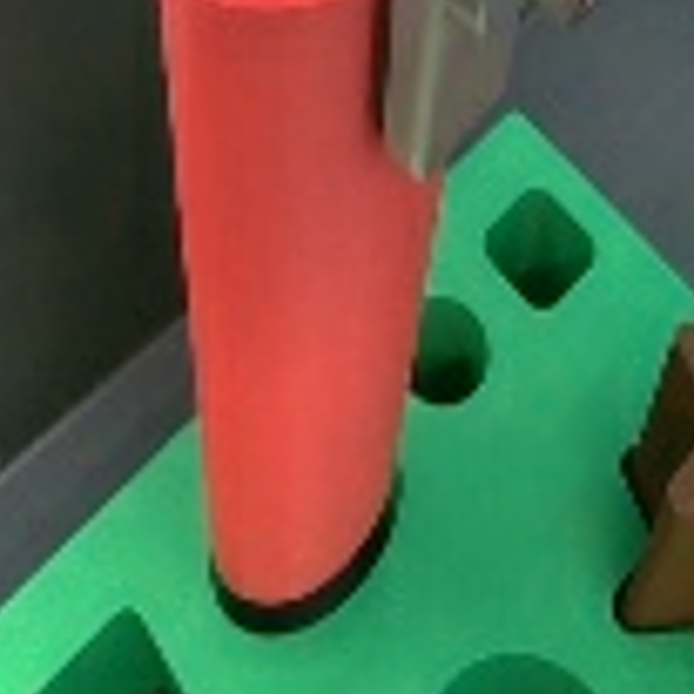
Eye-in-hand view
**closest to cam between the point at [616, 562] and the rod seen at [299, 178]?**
the rod seen at [299, 178]

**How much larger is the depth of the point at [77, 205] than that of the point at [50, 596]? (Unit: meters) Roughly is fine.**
approximately 0.05 m

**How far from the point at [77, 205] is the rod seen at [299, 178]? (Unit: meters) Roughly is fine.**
approximately 0.19 m

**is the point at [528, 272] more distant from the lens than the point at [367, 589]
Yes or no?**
yes

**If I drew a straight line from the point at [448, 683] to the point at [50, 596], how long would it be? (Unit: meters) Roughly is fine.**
approximately 0.10 m

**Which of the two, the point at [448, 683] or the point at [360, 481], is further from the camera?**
the point at [448, 683]

